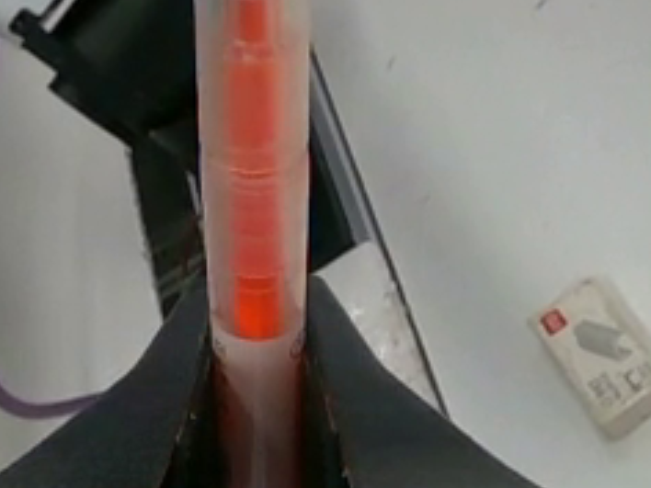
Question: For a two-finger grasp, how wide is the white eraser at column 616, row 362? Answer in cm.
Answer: 3.5 cm

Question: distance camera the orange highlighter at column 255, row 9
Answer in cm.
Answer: 8.5 cm

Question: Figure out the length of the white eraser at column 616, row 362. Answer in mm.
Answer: 55 mm

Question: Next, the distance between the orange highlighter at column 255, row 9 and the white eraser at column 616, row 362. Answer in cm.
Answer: 34.4 cm

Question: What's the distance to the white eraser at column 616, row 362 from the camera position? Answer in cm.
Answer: 39.3 cm

